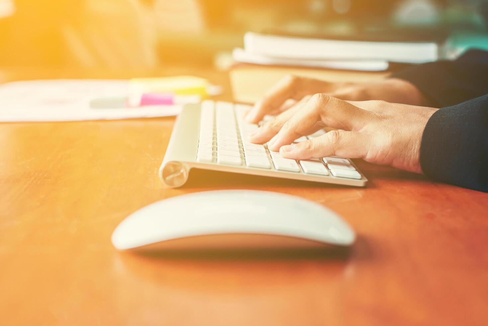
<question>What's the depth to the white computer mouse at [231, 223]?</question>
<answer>0.278 m</answer>
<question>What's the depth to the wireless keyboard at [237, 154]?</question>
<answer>0.343 m</answer>
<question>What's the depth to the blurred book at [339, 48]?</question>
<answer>0.562 m</answer>
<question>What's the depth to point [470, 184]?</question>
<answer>0.350 m</answer>
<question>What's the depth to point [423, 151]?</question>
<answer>0.348 m</answer>
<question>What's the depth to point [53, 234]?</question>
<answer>0.299 m</answer>
